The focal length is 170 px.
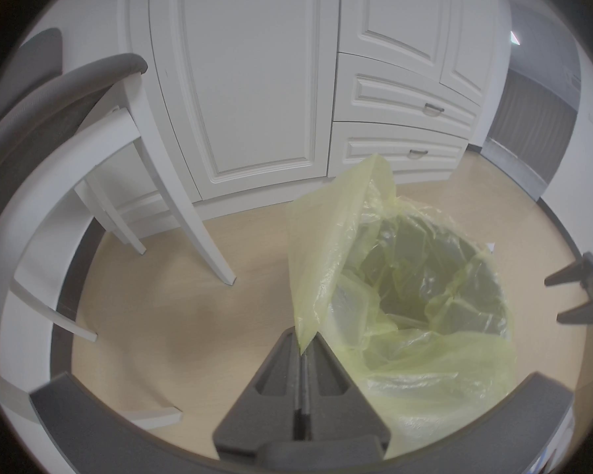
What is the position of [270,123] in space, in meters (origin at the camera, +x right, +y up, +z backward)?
(-0.066, 0.282, -0.377)

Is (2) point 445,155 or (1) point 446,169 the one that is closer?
(2) point 445,155

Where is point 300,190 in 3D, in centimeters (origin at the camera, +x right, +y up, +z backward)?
(1.2, 15.9, -56.7)

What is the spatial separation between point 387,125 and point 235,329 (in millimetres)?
700

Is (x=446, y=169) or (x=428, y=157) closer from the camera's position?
(x=428, y=157)

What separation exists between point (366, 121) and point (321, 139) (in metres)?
0.15

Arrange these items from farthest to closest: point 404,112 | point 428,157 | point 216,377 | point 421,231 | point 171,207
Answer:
point 428,157 > point 404,112 > point 216,377 > point 171,207 > point 421,231

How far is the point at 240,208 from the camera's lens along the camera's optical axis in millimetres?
553

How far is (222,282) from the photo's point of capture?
396 mm

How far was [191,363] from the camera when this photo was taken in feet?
0.88

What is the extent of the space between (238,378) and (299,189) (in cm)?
54.5

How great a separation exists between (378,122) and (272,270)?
0.53 metres

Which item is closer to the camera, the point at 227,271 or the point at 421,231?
the point at 421,231

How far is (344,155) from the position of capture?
49.9cm

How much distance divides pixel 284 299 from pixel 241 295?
0.10m

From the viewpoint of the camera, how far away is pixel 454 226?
15.8 centimetres

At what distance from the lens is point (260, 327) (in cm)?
32.7

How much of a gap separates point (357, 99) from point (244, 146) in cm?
32.8

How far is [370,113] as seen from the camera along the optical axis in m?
0.40

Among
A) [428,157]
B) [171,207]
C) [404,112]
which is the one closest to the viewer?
[171,207]

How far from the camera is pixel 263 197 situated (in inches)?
21.67

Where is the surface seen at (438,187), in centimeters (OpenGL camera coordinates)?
(71.6, 26.0, -68.8)

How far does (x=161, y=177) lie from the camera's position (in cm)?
17.3
